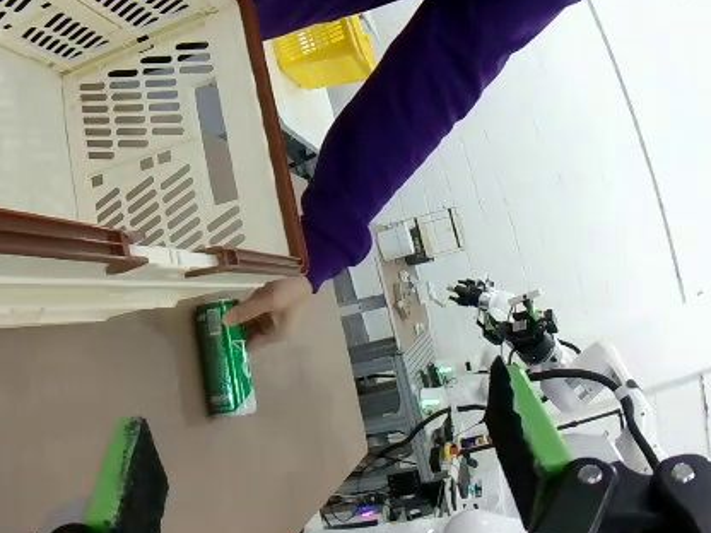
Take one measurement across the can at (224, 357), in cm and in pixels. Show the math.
Actual size ≈ 5.5 cm
Edge pixels: (201, 361), (247, 354)
Apparent size = √((247 - 201)² + (361 - 354)²) = 47 px
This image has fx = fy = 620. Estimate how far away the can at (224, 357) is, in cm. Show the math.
Depth = focal length × actual size / apparent size = 620 × 5.5 / 47 = 72.6 cm
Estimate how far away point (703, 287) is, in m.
3.638
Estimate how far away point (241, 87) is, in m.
0.500
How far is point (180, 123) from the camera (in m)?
0.522
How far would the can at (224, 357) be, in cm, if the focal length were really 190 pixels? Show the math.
Depth = focal length × actual size / apparent size = 190 × 5.5 / 47 = 22.2 cm
